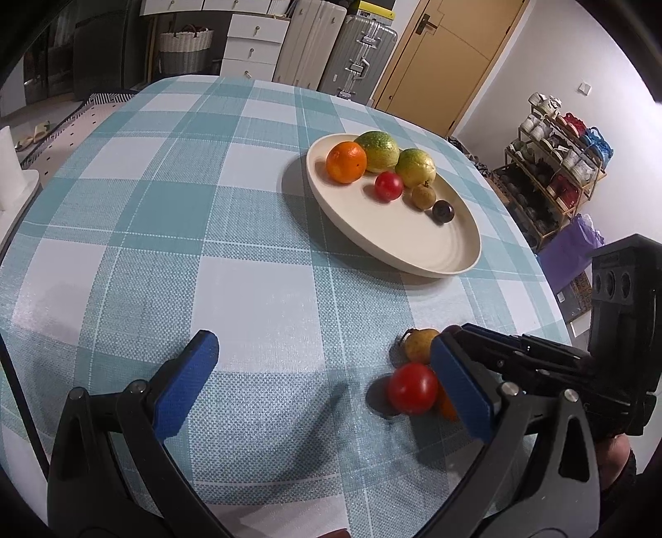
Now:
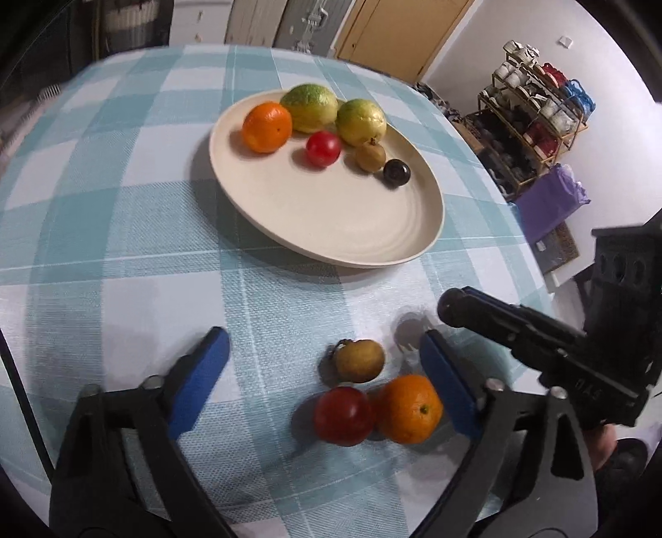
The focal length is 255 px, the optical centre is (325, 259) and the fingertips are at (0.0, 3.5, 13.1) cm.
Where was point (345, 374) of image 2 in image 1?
[412, 356]
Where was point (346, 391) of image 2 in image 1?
[417, 365]
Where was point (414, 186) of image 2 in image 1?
[456, 224]
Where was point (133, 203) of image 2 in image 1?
[231, 201]
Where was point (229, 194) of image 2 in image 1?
[328, 206]
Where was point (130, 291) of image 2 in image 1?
[229, 270]
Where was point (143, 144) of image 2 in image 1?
[234, 156]
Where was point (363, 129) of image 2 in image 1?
[418, 174]
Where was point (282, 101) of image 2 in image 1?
[356, 143]
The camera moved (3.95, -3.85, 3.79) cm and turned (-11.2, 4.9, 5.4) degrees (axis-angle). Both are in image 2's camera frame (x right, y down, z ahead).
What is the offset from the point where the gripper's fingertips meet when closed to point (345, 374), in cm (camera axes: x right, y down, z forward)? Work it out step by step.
Same point in image 1: (412, 356)
Lens distortion: small
Corrected for the turn = (412, 356) rotated by (11.2, -4.9, -5.4) degrees = (390, 294)
Disparity in y = 294 - 374 = -80 px
Pixels from centre = 294 - 259 = 35 px
Depth = (focal length * move down - pixels from centre * move ahead) / disparity = (255 * (-3.85) - 35 * 3.79) / (-80) = (-981.75 - 132.65) / (-80) = -1114.4 / (-80) = 13.9 cm
Right of the camera: about 1.2 cm
Down from the camera: about 6.8 cm
Offset = (right, down, depth) - fingertips = (1.2, 6.8, 13.9) - (0.0, 3.5, 13.1) = (1.2, 3.3, 0.8) cm
If I closed now, would that point be between the fingertips? no
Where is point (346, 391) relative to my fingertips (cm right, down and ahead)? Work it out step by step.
Same point in image 1: (417, 365)
Lens distortion: noticeable, but triangulation still works here
Corrected for the turn = (417, 365) rotated by (11.2, -4.9, -5.4) degrees = (395, 301)
Disparity in y = 301 - 391 = -90 px
Pixels from centre = 301 - 259 = 42 px
Depth = (focal length * move down - pixels from centre * move ahead) / disparity = (255 * (-3.85) - 42 * 3.79) / (-90) = (-981.75 - 159.18) / (-90) = -1140.93 / (-90) = 12.7 cm
Right of the camera: about 1.2 cm
Down from the camera: about 7.3 cm
Offset = (right, down, depth) - fingertips = (1.2, 7.3, 12.7) - (0.0, 3.5, 13.1) = (1.2, 3.8, -0.4) cm
If I closed now, would that point be between the fingertips? no
